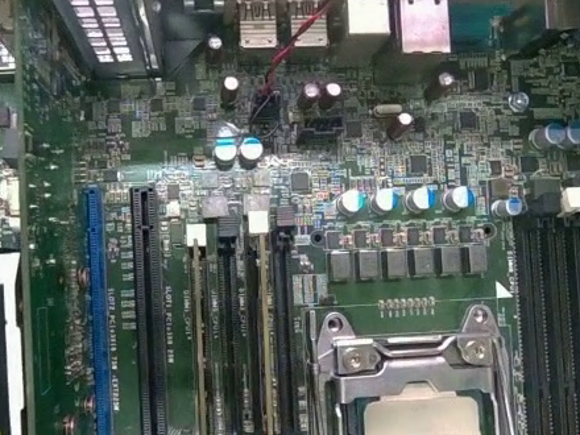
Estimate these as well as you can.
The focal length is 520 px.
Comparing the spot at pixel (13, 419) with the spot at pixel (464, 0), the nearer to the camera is the spot at pixel (13, 419).
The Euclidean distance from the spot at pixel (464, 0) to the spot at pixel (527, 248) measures 9 cm.
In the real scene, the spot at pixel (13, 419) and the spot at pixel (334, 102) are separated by 15 cm, point to point.
